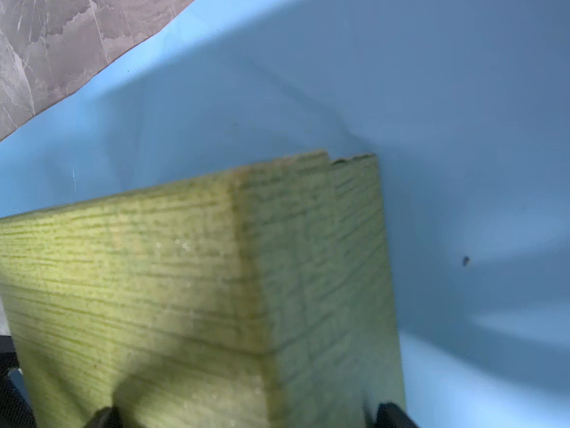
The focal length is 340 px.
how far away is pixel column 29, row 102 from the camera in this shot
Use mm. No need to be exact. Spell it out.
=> two hundred twenty-five millimetres
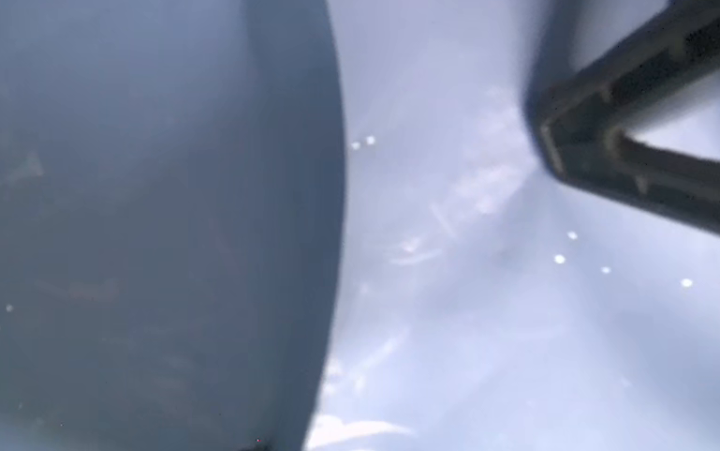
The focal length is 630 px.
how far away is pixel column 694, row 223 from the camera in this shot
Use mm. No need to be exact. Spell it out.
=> one hundred nine millimetres
